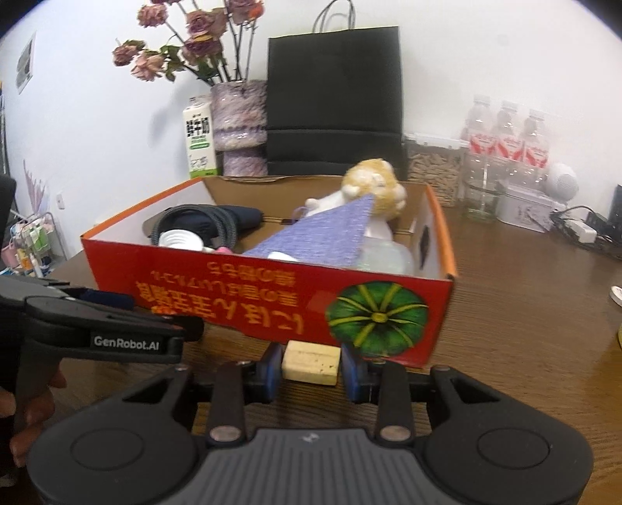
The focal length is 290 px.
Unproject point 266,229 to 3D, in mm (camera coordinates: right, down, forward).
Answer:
(-62, -70, 388)

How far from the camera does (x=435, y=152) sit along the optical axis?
1.412ft

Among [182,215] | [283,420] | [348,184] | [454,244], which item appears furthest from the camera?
[454,244]

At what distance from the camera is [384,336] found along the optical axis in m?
0.169

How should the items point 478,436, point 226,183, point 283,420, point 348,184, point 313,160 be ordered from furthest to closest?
point 313,160 > point 226,183 > point 348,184 > point 283,420 > point 478,436

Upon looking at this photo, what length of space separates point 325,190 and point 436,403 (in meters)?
0.326

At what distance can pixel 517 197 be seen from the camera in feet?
1.278

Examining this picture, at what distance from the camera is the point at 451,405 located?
2.56 inches

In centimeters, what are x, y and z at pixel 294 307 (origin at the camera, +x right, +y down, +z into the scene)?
(-1.1, 1.6, 17.7)

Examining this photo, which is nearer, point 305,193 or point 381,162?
point 381,162

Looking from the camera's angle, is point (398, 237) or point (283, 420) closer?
point (283, 420)

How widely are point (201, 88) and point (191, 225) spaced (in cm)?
57.7

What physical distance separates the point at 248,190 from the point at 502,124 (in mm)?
498

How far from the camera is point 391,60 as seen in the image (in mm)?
361

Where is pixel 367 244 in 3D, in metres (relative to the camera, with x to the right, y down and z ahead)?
(0.041, -0.027, 0.211)

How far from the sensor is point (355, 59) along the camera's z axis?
15.18 inches

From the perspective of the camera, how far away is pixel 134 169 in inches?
31.85

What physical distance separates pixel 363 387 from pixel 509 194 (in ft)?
1.559

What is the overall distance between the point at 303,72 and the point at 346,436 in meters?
0.555

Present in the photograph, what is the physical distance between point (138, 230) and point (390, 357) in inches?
11.81

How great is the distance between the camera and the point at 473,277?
10.77 inches

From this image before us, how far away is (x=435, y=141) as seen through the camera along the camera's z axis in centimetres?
41.6

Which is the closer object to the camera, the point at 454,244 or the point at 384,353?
the point at 384,353
